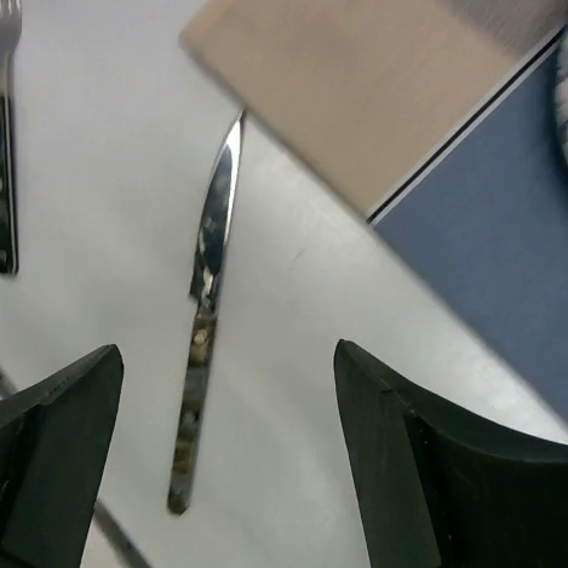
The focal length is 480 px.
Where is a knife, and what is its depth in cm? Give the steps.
Position in the image: (206, 314)
Edge pixels: (173, 512), (228, 129)
Apparent size = √((228 - 173)² + (512 - 129)²) = 387 px
Actual size ≈ 22.4 cm
Depth = focal length × actual size / apparent size = 480 × 22.4 / 387 = 27.8 cm
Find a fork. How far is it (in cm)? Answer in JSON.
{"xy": [0, 156], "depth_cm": 30.8}
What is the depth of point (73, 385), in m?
0.110
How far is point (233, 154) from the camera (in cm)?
27.5
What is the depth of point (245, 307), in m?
0.272
